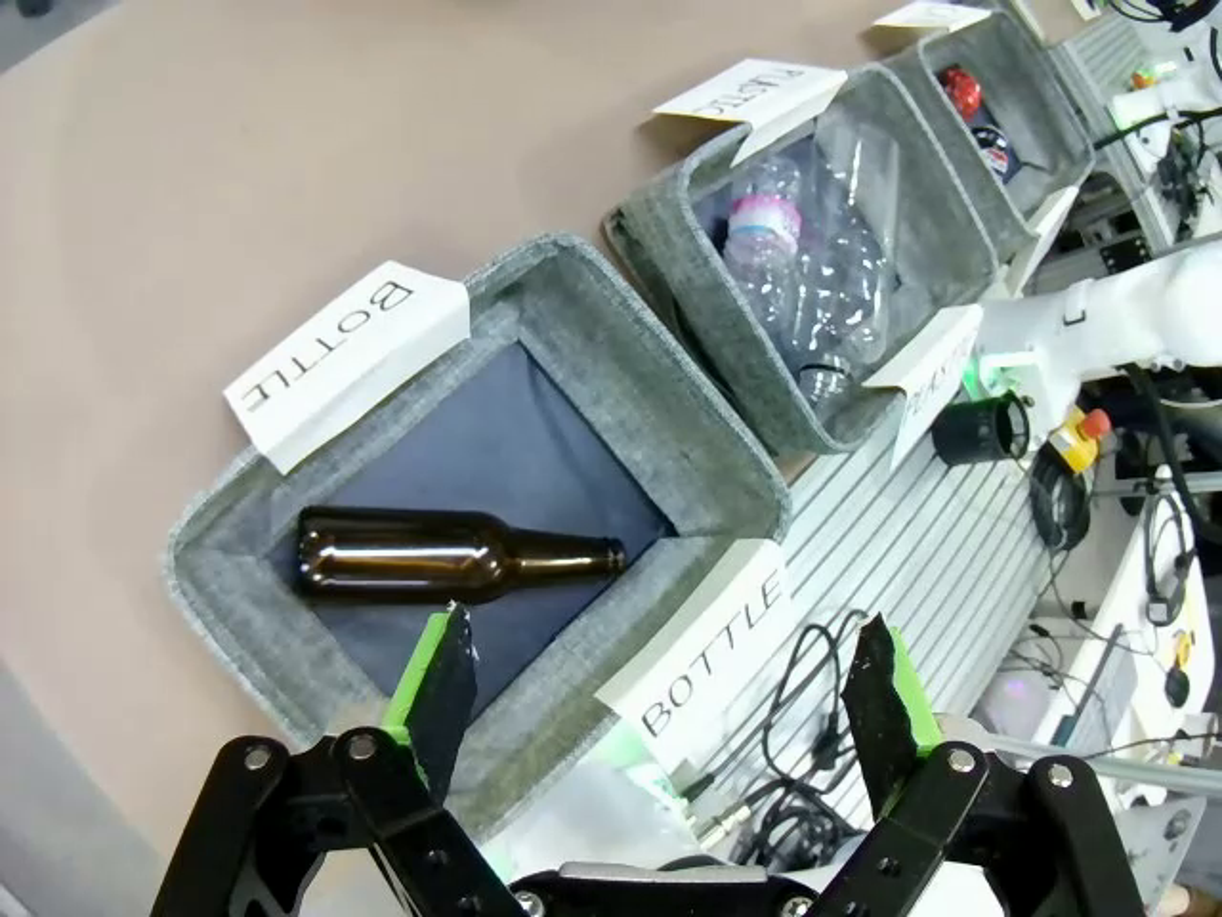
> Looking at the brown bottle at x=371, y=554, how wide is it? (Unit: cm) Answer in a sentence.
The width across the brown bottle at x=371, y=554 works out to 5.0 cm.
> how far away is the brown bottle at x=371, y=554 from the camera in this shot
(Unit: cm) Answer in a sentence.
Looking through the camera, the brown bottle at x=371, y=554 is about 35.6 cm away.
